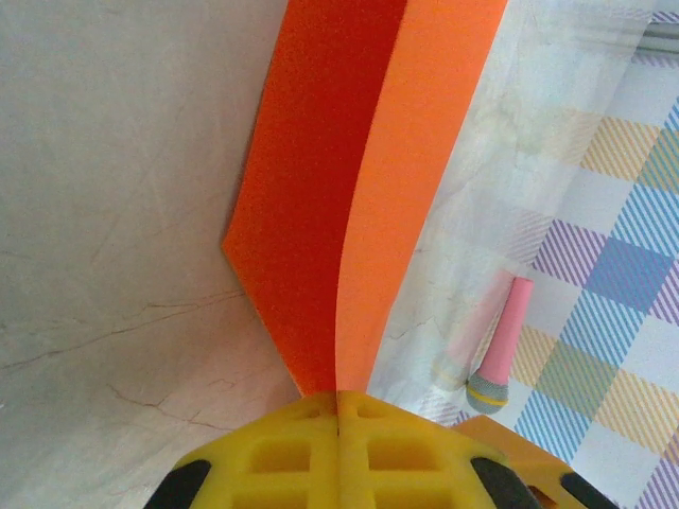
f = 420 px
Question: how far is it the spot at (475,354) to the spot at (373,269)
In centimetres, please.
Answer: 39.5 centimetres

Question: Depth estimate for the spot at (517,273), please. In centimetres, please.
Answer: 50.4 centimetres

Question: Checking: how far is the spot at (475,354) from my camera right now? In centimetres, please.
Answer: 50.0 centimetres

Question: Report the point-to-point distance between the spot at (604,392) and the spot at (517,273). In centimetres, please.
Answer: 26.8 centimetres

